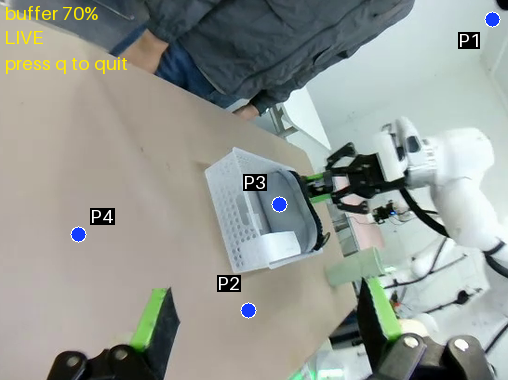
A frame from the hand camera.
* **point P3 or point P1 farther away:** Point P1.
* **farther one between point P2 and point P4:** Point P2.
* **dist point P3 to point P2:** 25 cm.
